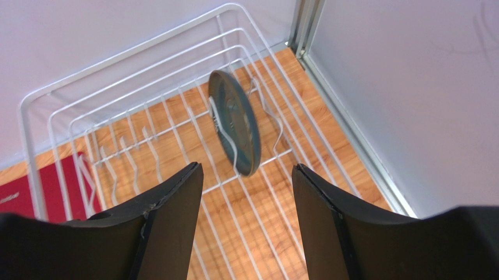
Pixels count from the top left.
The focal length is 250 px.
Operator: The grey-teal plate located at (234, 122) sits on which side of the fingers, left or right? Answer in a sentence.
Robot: In this image, the grey-teal plate located at (234, 122) sits on the gripper's left.
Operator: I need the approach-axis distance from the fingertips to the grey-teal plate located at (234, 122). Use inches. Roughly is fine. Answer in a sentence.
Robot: Ignoring sideways offset, the grey-teal plate located at (234, 122) is ahead of the fingertips along the approach axis by 5 inches.
